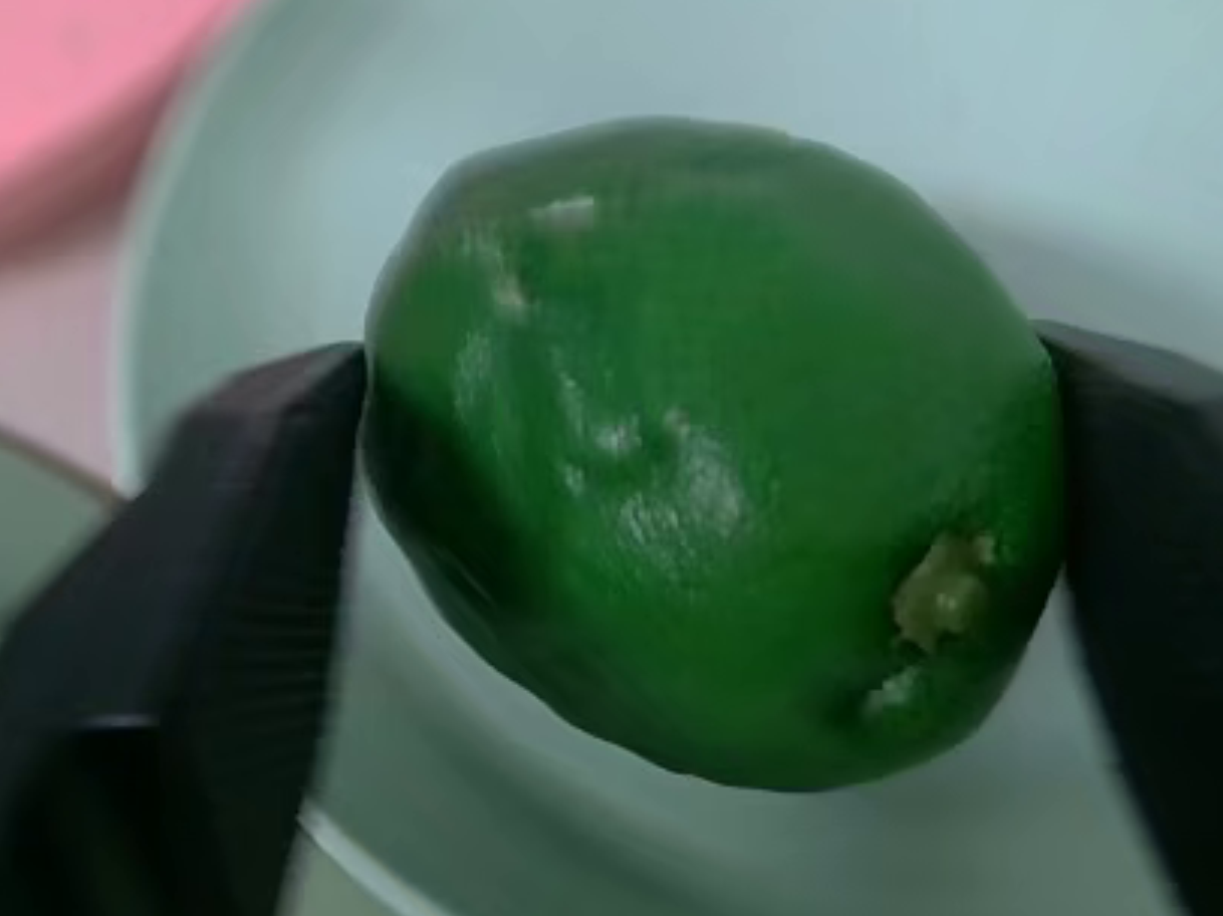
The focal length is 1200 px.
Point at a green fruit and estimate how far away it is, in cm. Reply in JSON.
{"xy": [715, 438], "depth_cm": 8.1}
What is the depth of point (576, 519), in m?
0.084
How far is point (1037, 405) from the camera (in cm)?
8.9
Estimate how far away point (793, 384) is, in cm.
8.2
